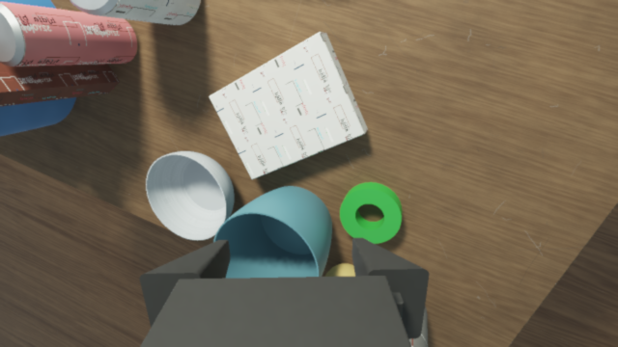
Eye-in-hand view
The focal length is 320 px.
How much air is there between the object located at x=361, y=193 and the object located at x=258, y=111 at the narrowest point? approx. 5.5 centimetres
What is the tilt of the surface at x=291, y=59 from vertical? approx. 90°
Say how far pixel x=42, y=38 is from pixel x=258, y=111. approx. 20.2 centimetres
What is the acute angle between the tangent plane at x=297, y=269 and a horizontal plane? approx. 81°
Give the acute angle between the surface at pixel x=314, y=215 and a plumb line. approx. 6°
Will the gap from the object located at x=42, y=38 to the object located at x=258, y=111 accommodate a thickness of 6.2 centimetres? yes
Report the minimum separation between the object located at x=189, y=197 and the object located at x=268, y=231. approx. 1.5 centimetres
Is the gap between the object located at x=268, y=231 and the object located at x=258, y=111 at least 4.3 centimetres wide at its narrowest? no
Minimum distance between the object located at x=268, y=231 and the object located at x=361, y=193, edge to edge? approx. 1.3 centimetres
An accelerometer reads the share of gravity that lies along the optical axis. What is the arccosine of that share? approx. 27°
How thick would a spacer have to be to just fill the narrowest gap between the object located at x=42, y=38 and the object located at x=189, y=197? approx. 12.3 centimetres
